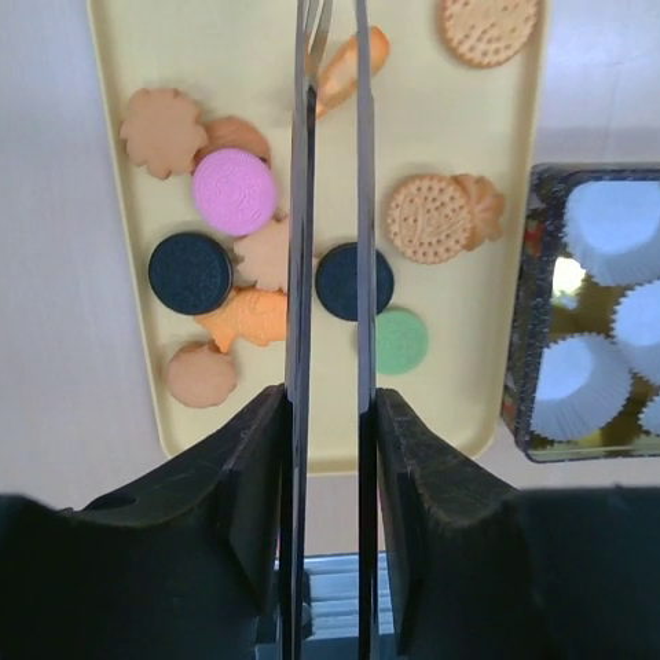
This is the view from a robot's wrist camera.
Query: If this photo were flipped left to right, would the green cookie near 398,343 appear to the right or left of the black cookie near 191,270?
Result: left
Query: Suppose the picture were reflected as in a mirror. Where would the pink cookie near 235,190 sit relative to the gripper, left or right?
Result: right
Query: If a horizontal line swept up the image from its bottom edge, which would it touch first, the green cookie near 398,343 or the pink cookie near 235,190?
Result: the green cookie
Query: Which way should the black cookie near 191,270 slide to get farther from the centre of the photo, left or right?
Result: left
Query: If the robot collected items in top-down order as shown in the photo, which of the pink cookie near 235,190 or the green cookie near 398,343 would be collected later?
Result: the green cookie
